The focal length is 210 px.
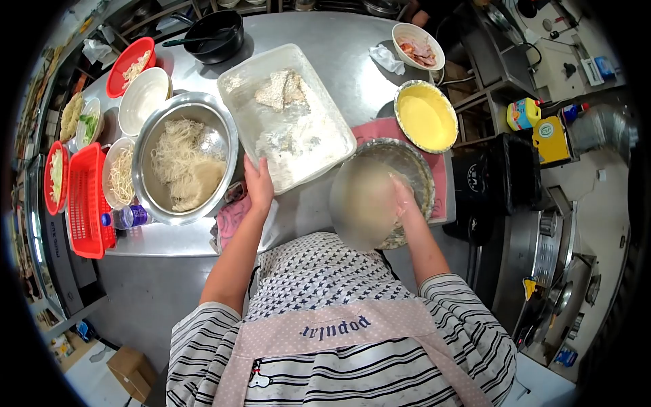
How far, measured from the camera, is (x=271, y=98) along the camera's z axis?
53.5cm

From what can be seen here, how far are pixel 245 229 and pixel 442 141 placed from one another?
651 mm

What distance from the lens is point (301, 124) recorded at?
0.558 metres

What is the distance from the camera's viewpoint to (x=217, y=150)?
52.5 cm

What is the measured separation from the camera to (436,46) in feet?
1.856

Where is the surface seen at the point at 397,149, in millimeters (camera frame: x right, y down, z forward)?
(192, -125, 538)

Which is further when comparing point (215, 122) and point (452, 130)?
point (452, 130)

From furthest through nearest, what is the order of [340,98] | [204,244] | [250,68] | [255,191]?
[340,98] > [204,244] > [250,68] > [255,191]

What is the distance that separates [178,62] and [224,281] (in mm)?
769

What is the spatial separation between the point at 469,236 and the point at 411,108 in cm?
108.9

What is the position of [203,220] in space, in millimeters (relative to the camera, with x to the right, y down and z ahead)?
(-357, 74, 524)

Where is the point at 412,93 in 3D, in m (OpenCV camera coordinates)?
(0.286, -0.340, 0.595)

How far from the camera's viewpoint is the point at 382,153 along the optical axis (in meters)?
0.572

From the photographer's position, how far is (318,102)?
55.2 cm

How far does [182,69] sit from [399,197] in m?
0.833

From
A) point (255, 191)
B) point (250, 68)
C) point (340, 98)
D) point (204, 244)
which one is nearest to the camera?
point (255, 191)

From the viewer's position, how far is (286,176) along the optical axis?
0.548 metres

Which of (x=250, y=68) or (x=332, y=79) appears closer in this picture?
(x=250, y=68)

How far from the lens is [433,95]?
0.586m

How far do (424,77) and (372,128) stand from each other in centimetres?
34.0

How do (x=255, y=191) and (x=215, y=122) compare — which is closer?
(x=255, y=191)

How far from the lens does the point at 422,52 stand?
55.6 cm

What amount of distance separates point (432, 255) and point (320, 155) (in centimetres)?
38.3
